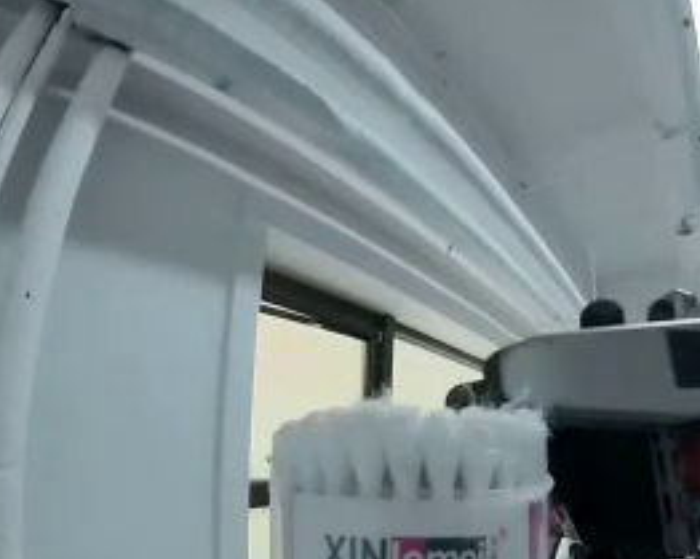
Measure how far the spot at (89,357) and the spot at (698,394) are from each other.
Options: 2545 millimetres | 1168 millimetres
1168 millimetres
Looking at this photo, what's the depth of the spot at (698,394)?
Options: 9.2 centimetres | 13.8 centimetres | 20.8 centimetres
9.2 centimetres
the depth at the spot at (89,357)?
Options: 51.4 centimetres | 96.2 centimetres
96.2 centimetres
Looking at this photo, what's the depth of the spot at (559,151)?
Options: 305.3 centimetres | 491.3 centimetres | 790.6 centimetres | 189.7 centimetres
305.3 centimetres
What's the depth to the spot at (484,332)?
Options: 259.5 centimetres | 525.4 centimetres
259.5 centimetres
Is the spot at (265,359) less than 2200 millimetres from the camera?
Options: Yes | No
Yes
